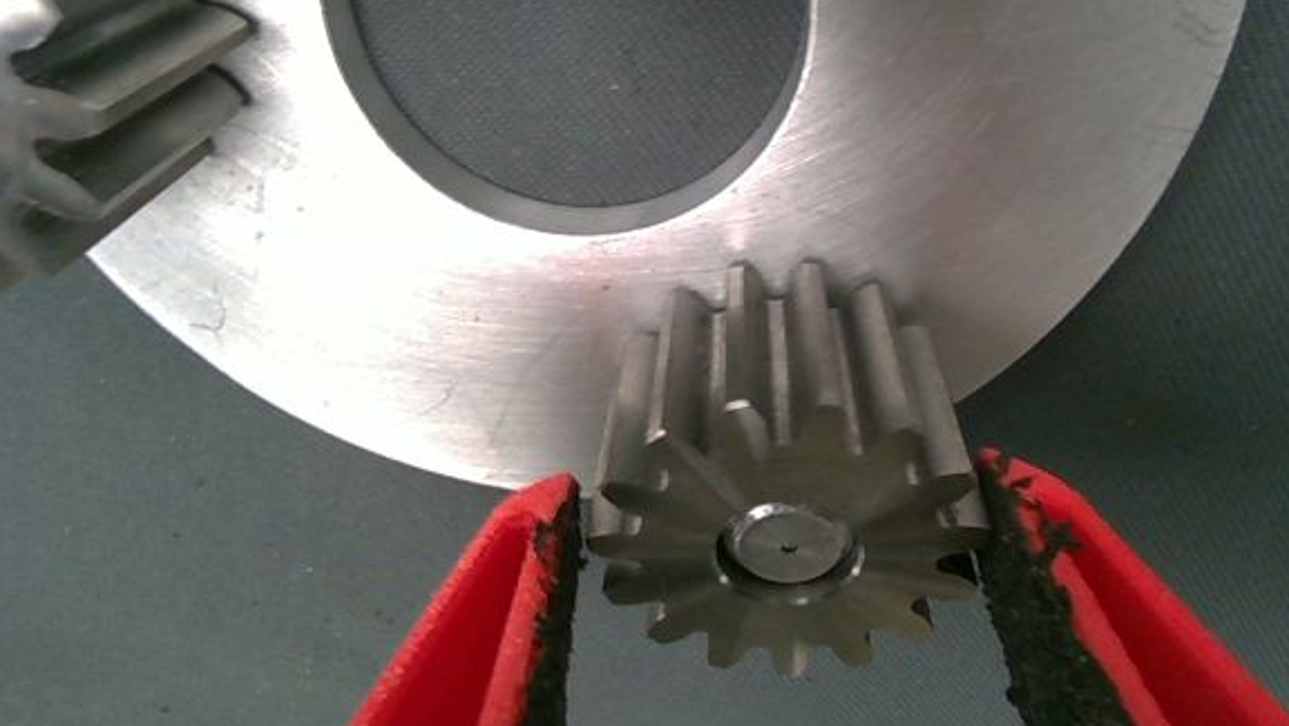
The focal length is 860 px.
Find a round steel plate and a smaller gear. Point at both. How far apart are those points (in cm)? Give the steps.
Round steel plate: at (1048, 74), depth ≈ 9.1 cm
Smaller gear: at (783, 461), depth ≈ 8.3 cm
Difference across the image ≈ 4.9 cm
Depth difference = 9.1 − 8.3 = 0.8 cm
Total distance = √(difference across the image² + depth difference²) = √(4.9² + 0.8²) = 5.0 cm
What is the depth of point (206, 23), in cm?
8.5
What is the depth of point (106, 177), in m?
0.076
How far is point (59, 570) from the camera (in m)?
0.145
